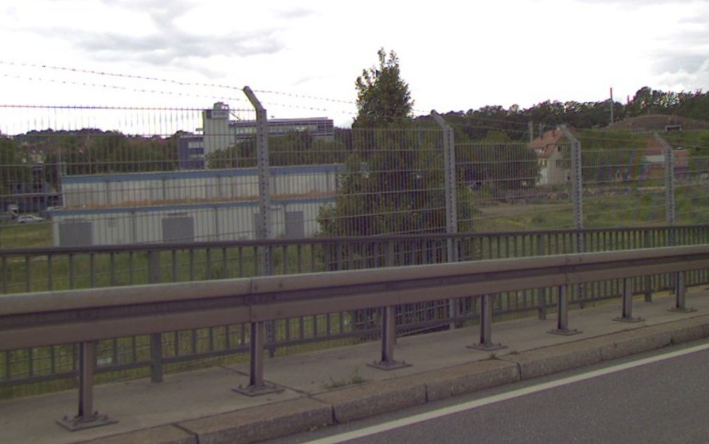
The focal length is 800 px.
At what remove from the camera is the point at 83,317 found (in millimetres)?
26857

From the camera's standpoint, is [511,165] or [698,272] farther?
[698,272]

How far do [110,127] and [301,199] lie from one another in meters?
1.88

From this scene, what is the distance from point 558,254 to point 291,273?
2999 millimetres

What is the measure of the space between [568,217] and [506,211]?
1.29 meters

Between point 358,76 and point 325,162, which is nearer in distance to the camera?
point 325,162

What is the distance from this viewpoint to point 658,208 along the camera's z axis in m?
11.7

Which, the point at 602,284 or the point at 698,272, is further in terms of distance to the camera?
the point at 698,272

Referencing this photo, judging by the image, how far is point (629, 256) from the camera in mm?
9261

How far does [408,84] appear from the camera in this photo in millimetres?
11740

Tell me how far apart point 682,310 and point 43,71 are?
7.75 metres

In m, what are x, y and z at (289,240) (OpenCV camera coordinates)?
(-0.56, 0.15, 6.74)

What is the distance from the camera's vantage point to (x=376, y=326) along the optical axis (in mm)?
11209

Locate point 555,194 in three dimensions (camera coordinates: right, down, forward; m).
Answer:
(2.44, -0.33, 9.88)

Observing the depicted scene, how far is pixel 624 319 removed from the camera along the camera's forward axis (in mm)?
9153

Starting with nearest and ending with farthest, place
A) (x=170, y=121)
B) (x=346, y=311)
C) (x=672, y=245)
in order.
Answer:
(x=170, y=121)
(x=346, y=311)
(x=672, y=245)

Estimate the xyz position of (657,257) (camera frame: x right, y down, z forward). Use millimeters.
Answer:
(3580, 397, 9689)

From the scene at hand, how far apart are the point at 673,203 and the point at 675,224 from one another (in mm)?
718

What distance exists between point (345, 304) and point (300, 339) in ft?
61.3

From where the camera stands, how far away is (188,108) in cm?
652

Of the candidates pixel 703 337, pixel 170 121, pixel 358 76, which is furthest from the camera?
pixel 358 76

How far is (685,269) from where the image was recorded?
11.7 meters

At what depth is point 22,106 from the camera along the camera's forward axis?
5.44 metres
